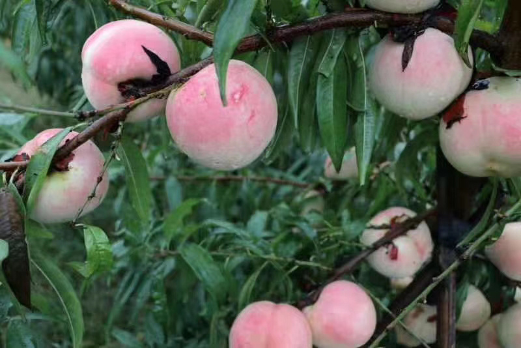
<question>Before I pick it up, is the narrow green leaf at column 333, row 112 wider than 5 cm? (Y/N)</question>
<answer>N</answer>
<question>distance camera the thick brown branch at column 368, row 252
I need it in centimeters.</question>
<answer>Approximately 83.1 cm.</answer>
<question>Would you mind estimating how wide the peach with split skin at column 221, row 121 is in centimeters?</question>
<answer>I'd put it at 7.0 cm.</answer>
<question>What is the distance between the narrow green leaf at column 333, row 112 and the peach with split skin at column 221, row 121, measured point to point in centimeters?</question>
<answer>That's roughly 10.7 cm.</answer>
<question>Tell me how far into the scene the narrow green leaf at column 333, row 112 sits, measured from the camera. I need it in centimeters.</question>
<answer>About 69.5 cm.</answer>
